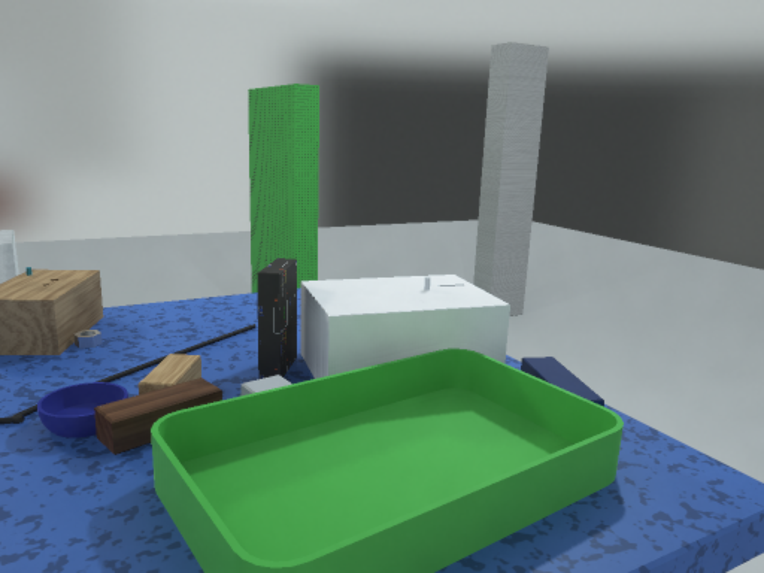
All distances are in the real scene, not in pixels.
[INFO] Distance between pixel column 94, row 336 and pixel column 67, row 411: 5 in
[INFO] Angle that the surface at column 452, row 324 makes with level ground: 90°
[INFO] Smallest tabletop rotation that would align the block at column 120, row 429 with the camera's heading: 45°
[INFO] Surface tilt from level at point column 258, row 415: 90°
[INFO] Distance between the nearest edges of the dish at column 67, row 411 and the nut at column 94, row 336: 5 in
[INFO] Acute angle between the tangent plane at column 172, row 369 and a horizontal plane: 0°
